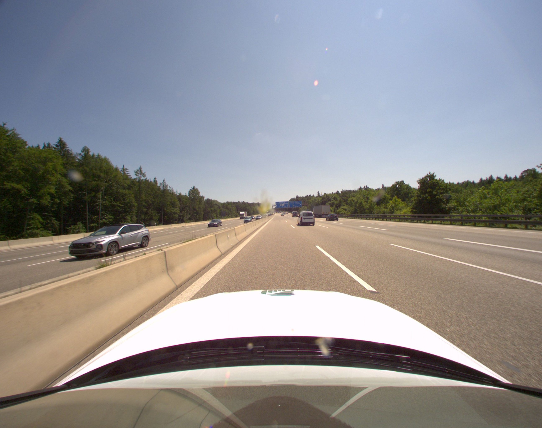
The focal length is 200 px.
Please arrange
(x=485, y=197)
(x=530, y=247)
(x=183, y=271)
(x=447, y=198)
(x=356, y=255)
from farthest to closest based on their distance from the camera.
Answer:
(x=447, y=198), (x=485, y=197), (x=530, y=247), (x=356, y=255), (x=183, y=271)

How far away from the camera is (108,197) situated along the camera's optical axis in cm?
6202

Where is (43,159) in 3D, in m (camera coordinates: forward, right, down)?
(41.28, -47.16, -10.65)

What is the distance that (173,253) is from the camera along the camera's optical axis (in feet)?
15.0

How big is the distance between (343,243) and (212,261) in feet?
21.3

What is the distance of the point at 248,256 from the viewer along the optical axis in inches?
291

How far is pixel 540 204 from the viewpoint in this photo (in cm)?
1963

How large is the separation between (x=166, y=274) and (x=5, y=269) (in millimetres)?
11312

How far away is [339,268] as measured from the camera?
5.70 m

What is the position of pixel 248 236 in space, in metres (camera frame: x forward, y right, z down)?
(13.91, -1.83, 1.63)

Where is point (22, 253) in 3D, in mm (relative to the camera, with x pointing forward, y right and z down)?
(15060, -18709, 3003)

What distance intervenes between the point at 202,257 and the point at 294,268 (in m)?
2.77

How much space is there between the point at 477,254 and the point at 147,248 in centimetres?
1624

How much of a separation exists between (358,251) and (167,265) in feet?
21.9

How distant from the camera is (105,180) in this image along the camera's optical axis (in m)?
60.6

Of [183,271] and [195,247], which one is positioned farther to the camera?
[195,247]

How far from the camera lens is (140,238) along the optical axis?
13244 mm

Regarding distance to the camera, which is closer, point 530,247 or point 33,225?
point 530,247

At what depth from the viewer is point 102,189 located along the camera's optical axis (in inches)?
2429

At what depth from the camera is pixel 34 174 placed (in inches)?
1640

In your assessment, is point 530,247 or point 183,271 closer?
point 183,271

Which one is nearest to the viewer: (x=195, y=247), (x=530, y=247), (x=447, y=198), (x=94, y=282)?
(x=94, y=282)

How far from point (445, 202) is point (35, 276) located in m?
43.6
